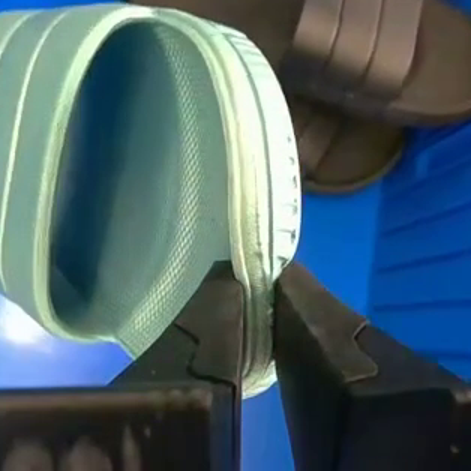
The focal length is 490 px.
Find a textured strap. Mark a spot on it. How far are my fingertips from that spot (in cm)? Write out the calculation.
Where the fingertips would meet: pixel (268, 280), depth ~ 10.9 cm
Textured strap: pixel (347, 66), depth ~ 30.7 cm
Forward = object depth - fingertip depth = 30.7 - 10.9 = 19.8 cm
Right of the fingertips ~ 6.9 cm
Down from the fingertips ~ -10.1 cm
Distance = sqrt(forward**2 + right**2 + down**2) = sqrt(19.8**2 + 6.9**2 + (-10.1)**2) = 23.3 cm
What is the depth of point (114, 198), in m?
0.144
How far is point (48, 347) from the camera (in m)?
0.350
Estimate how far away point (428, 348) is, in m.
0.317
